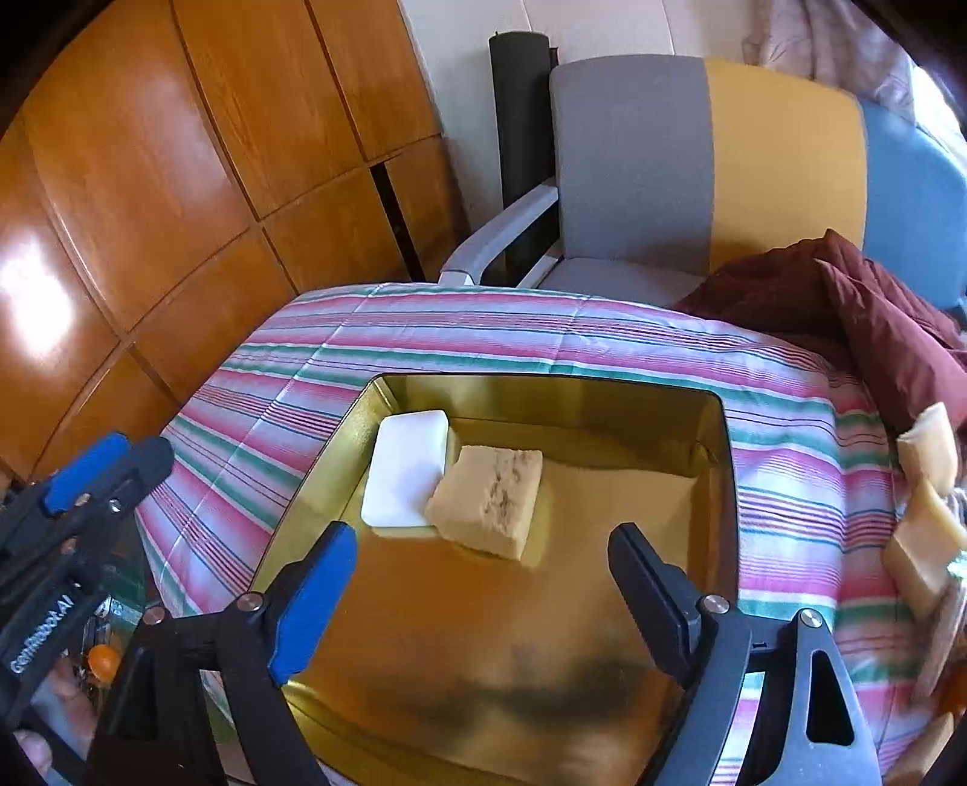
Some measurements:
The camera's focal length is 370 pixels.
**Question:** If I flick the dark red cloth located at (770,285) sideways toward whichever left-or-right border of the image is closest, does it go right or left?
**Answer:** right

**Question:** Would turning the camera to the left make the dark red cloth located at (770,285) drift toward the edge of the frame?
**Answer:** yes

